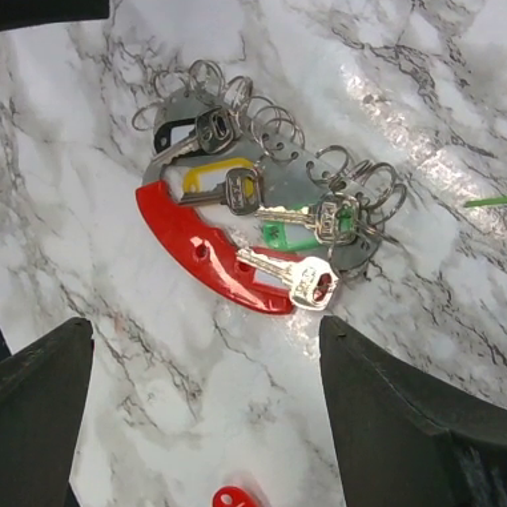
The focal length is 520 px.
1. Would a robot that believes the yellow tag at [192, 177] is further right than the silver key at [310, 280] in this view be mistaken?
yes
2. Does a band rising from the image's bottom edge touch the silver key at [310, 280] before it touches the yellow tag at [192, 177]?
yes
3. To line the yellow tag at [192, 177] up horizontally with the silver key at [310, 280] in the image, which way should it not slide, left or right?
left
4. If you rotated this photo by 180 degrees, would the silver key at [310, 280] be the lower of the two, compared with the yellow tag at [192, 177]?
no
